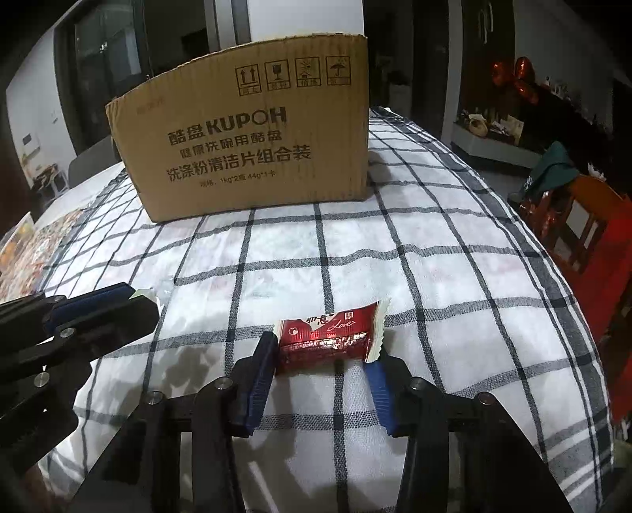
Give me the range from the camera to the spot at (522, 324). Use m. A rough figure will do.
Around 0.12 m.
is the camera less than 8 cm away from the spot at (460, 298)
No
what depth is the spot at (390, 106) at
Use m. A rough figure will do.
Roughly 2.67 m from the viewpoint.
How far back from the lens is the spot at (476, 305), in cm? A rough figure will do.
Maybe 14 cm.
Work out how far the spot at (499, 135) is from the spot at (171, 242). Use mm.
Best guess: 2480 mm.
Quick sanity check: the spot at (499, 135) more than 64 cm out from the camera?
Yes
